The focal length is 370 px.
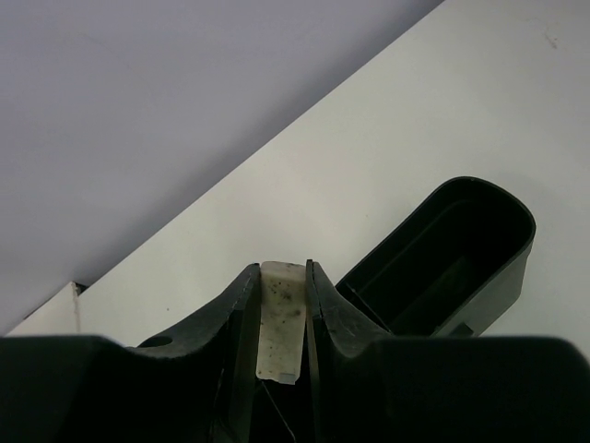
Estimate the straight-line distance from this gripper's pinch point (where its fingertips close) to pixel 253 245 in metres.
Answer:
0.21

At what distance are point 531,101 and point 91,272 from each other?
0.53 metres

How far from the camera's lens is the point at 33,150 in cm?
34.4

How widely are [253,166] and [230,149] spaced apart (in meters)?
0.04

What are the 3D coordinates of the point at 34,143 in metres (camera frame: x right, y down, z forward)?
(-0.247, -0.076, 0.339)

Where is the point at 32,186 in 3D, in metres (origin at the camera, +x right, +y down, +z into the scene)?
(-0.270, -0.038, 0.368)

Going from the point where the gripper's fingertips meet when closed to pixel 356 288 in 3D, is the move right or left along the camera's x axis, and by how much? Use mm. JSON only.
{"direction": "right", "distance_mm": 37}

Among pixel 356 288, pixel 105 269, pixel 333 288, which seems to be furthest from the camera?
pixel 105 269

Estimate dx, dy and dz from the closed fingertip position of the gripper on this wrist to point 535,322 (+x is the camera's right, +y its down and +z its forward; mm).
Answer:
(156, 43, 78)

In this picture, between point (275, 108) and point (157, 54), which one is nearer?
point (157, 54)

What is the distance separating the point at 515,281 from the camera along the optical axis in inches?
7.69

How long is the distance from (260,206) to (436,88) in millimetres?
205

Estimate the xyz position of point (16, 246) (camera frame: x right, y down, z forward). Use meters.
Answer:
(-0.320, 0.026, 0.411)

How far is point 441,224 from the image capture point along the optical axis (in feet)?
0.67

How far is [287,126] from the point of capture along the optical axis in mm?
441

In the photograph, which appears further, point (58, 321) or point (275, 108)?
point (58, 321)

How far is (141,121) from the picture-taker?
36.5 centimetres

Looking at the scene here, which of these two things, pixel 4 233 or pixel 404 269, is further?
pixel 4 233

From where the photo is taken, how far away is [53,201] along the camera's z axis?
38.9 cm

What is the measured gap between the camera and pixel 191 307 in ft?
1.19

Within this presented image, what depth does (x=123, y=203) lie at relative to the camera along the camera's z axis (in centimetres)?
42.6

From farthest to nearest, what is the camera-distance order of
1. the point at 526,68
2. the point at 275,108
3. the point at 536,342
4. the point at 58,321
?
the point at 58,321 → the point at 275,108 → the point at 526,68 → the point at 536,342

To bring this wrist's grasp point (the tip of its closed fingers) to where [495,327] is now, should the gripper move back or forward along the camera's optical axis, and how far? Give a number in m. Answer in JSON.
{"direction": "forward", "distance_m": 0.087}

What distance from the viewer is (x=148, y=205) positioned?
17.39 inches

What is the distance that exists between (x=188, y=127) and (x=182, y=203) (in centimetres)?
10.7

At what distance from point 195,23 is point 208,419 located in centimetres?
34.1

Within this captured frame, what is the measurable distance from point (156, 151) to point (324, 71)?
8.16 inches
